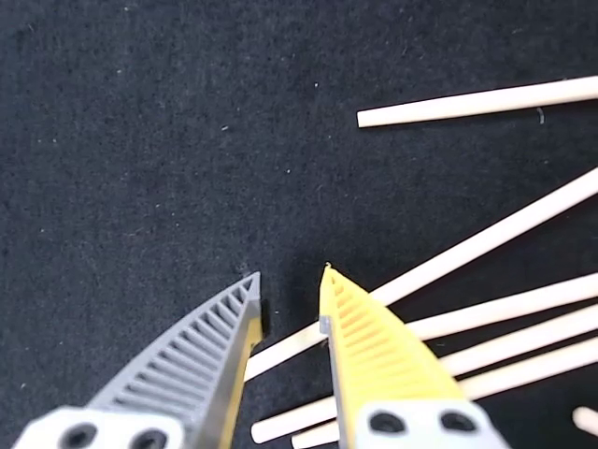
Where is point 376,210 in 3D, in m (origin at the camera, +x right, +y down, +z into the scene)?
(0.026, -0.003, 0.128)

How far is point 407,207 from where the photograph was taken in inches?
4.99

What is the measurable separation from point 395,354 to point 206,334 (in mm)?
43

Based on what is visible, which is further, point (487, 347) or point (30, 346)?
point (30, 346)

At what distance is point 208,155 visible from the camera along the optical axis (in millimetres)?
137

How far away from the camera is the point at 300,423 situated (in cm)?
13.2

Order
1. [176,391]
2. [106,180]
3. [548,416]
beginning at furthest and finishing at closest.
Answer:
[106,180]
[548,416]
[176,391]

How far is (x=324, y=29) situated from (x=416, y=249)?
2.85 inches

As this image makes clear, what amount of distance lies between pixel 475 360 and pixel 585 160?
64 mm

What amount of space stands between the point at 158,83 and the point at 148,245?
5.3 cm

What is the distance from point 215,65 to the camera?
13.7cm

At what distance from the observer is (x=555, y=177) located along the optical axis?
4.72 inches

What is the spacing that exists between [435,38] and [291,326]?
0.317ft

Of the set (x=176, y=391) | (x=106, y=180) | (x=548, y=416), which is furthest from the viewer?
(x=106, y=180)

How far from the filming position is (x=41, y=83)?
147mm

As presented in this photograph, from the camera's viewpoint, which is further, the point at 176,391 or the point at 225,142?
the point at 225,142

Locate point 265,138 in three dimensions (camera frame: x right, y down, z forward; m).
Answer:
(-0.007, -0.025, 0.134)

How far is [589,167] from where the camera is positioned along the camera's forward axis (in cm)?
11.9

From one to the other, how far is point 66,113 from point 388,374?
13.1cm

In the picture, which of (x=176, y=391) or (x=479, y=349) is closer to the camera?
(x=176, y=391)

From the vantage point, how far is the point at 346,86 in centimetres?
13.0

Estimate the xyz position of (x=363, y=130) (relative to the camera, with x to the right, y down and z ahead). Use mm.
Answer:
(23, -27, 129)

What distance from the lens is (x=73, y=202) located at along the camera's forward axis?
0.145 meters
